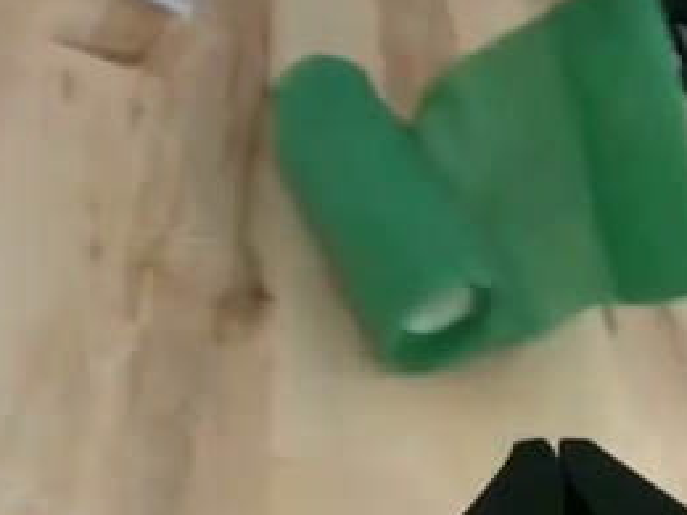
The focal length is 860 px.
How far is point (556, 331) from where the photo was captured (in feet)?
1.006

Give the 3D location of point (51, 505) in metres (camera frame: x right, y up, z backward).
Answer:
(-0.063, -0.054, -0.191)

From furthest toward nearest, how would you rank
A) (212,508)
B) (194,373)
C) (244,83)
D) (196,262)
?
(244,83), (196,262), (194,373), (212,508)

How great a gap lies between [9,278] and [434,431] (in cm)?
12.2

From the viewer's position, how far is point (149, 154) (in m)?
0.287

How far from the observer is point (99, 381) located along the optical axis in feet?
0.719

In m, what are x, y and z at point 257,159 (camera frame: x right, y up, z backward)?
(-0.029, 0.033, -0.308)

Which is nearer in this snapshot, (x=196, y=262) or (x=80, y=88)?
(x=196, y=262)

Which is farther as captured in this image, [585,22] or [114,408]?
[585,22]

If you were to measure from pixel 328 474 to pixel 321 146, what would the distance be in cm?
11.4

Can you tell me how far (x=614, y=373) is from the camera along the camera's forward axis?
0.994ft

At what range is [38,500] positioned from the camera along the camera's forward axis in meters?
0.191

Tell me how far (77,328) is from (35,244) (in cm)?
3.0

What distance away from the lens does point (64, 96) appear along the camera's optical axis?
290 millimetres

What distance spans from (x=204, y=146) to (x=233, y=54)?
0.209 feet

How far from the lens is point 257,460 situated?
0.219 meters

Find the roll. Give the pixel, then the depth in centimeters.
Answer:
(395, 241), 25.6 centimeters

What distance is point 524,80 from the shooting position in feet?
0.901
